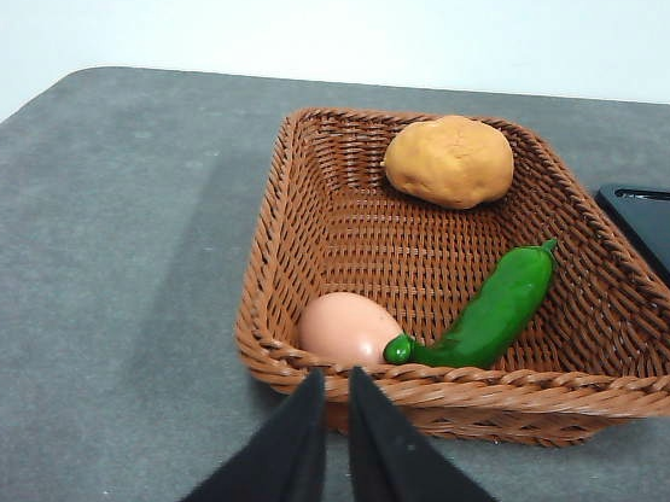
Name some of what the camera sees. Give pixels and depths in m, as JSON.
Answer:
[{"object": "egg", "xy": [348, 328], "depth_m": 0.242}, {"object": "green chilli pepper", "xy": [485, 310], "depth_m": 0.280}]

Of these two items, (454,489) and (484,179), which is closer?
(454,489)

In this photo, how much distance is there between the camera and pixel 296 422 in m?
0.096

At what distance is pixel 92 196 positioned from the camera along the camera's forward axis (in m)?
0.421

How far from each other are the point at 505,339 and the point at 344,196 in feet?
0.645

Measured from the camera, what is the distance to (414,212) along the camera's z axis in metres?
0.414

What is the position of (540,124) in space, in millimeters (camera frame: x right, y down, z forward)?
(238, -147, 638)

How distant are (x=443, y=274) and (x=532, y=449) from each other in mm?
124

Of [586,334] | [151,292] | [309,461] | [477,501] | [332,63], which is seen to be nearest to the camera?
[477,501]

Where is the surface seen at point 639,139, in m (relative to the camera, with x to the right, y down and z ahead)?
(0.342, -0.126, 0.619)

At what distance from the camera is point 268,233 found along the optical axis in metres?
0.280

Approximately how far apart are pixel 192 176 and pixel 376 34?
356 mm

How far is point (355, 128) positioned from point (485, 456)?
0.272 metres

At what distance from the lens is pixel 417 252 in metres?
0.371

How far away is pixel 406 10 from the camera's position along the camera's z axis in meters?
0.677

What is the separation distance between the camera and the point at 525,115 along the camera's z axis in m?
0.660

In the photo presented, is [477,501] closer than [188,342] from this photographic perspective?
Yes

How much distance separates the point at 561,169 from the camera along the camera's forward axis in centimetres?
37.2
